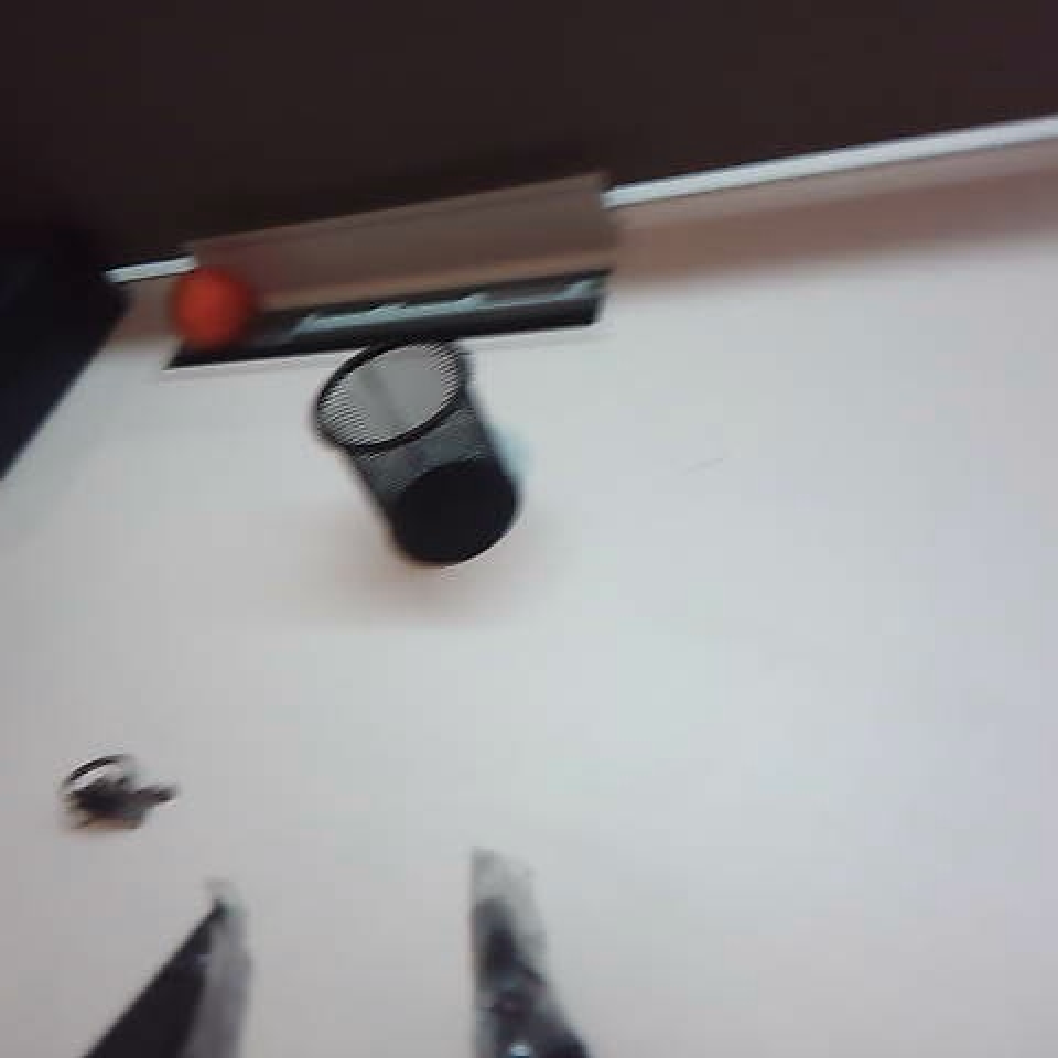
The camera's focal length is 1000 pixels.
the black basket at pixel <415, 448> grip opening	2.9 in
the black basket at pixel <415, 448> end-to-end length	5.1 in
